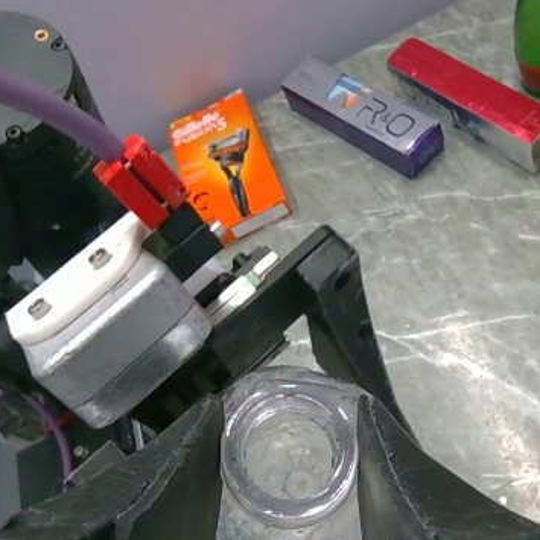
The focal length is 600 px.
will need to grip the purple box at x=379, y=123, how wide is it
Report lengths in mm. Return JSON.
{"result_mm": 54}
